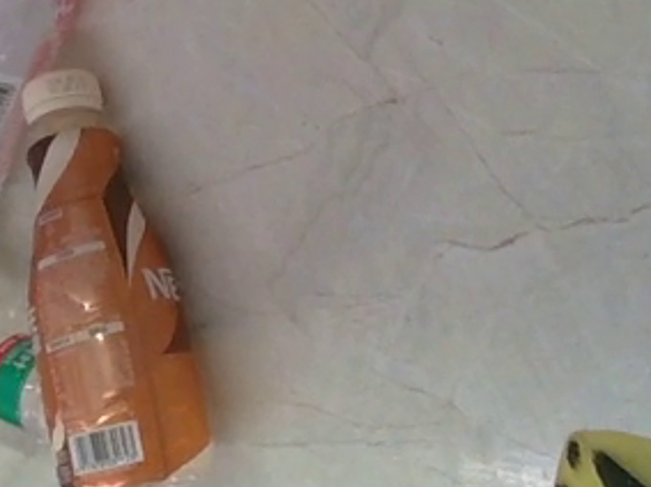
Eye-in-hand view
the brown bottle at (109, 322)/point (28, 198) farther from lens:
Point (28, 198)
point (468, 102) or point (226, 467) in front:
Point (468, 102)
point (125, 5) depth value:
34.8 cm
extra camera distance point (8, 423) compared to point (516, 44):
13.2 cm
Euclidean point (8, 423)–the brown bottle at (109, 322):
10.4 cm
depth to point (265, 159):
31.9 cm
